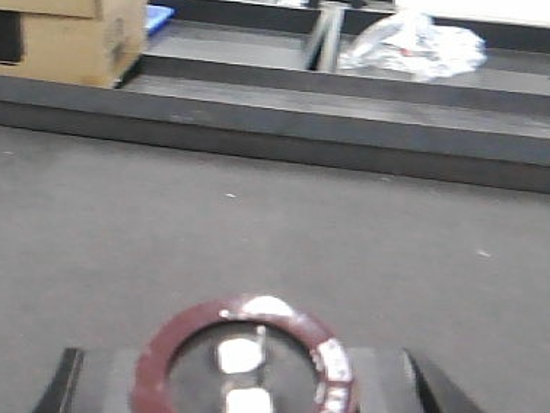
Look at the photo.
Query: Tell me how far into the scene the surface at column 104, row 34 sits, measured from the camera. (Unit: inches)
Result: The camera is separated from the surface at column 104, row 34 by 39.8 inches.
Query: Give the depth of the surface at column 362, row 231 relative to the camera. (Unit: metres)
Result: The surface at column 362, row 231 has a depth from the camera of 0.850 metres.
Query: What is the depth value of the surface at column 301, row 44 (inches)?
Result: Looking through the camera, the surface at column 301, row 44 is about 68.7 inches away.
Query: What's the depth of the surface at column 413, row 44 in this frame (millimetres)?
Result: The camera is separated from the surface at column 413, row 44 by 1539 millimetres.
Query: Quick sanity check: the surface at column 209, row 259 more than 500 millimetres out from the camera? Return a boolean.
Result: True
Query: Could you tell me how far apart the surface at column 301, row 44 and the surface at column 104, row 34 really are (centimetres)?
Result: The surface at column 301, row 44 and the surface at column 104, row 34 sit about 80.8 centimetres from each other.
